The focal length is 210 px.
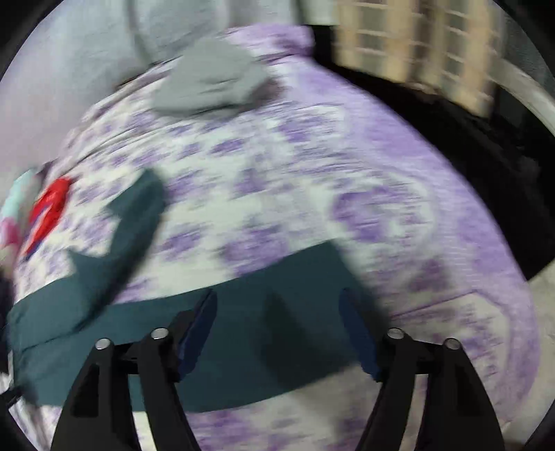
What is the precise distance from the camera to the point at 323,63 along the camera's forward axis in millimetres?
345

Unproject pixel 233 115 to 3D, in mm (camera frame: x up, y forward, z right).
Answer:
(226, 350, -84)

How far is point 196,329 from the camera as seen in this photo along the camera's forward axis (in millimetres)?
82

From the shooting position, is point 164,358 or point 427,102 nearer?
point 164,358

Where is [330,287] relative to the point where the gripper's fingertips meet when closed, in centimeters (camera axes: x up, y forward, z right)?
(-0.7, 4.3, 4.3)

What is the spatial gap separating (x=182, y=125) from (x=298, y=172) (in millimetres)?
285

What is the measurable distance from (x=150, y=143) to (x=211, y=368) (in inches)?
16.38

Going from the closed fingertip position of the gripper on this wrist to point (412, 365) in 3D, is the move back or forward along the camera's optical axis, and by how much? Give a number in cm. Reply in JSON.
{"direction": "back", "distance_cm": 7.6}

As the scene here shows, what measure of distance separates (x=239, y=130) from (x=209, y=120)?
0.092 m

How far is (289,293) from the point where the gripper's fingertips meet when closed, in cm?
4.8

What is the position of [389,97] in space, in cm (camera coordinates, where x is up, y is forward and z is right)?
(25.3, 29.0, 20.3)

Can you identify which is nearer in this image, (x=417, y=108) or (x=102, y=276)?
(x=102, y=276)

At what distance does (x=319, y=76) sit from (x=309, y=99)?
5.9 cm

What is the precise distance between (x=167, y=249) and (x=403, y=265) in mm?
241

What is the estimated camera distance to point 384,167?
0.775ft

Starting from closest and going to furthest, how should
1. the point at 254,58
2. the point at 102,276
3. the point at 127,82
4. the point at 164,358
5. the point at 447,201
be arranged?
the point at 164,358 < the point at 102,276 < the point at 447,201 < the point at 254,58 < the point at 127,82

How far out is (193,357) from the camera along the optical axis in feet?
0.237

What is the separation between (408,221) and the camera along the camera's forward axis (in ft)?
0.627

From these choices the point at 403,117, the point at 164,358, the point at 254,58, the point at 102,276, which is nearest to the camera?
the point at 164,358

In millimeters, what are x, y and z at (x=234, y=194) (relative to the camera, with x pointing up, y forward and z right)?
(49, 243, -51)

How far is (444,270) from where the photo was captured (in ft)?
0.520

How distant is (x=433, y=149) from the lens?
0.233 m

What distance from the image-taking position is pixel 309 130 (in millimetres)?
298

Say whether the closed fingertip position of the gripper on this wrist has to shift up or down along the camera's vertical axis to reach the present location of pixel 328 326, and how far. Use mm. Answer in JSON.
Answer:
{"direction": "down", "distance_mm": 35}

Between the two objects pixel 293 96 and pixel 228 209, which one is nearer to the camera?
pixel 228 209

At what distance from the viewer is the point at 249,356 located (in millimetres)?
150

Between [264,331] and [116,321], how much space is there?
0.166 metres
